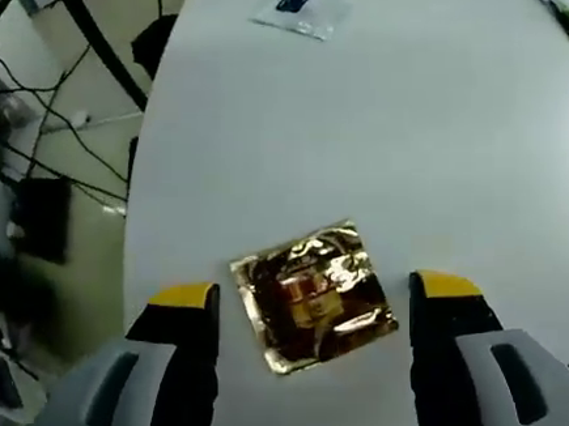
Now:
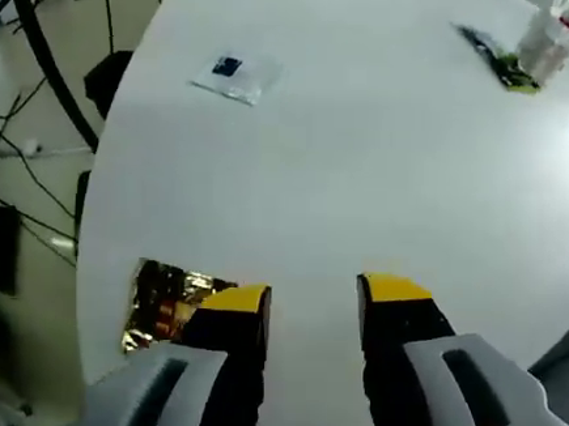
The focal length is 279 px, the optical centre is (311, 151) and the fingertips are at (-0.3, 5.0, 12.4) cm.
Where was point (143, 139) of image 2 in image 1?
[202, 79]
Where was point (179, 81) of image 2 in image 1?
[241, 19]
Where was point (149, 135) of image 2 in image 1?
[210, 74]
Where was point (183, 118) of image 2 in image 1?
[248, 55]
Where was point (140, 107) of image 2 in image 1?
[200, 45]
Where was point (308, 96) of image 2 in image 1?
[382, 33]
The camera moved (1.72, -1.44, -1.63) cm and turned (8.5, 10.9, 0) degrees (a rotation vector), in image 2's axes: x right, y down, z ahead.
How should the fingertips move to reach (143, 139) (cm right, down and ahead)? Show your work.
Match in image 1: (202, 79)
Lens distortion: too large to triangulate
Depth by eye ≈ 17.7 cm
Right of the camera ≈ -12.3 cm
Down from the camera ≈ -0.9 cm
Offset = (right, down, depth) - fingertips = (-12.3, -0.9, 17.7) - (-0.3, 5.0, 12.4) = (-12.0, -5.9, 5.3) cm
Would the fingertips close on that exact spot? no
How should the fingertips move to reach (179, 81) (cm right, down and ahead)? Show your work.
Match in image 1: (241, 19)
Lens distortion: too large to triangulate
Depth by eye ≈ 21.3 cm
Right of the camera ≈ -11.2 cm
Down from the camera ≈ -5.9 cm
Offset = (right, down, depth) - fingertips = (-11.2, -5.9, 21.3) - (-0.3, 5.0, 12.4) = (-10.9, -10.9, 8.9) cm
Would the fingertips close on that exact spot? no
